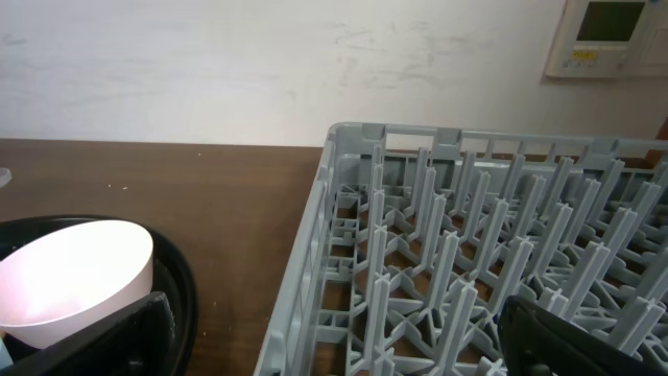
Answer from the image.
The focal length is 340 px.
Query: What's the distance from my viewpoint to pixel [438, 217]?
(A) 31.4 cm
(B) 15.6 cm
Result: (A) 31.4 cm
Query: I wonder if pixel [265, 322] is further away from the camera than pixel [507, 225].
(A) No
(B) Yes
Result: (A) No
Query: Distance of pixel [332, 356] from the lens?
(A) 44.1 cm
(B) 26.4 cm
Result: (B) 26.4 cm
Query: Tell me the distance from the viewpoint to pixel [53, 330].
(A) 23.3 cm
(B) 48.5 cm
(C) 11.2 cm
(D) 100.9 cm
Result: (A) 23.3 cm
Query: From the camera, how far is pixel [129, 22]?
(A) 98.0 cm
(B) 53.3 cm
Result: (B) 53.3 cm
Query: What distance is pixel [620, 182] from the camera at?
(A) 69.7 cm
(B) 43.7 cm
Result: (B) 43.7 cm
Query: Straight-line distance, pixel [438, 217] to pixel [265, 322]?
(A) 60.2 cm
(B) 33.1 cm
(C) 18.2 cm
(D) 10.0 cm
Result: (C) 18.2 cm
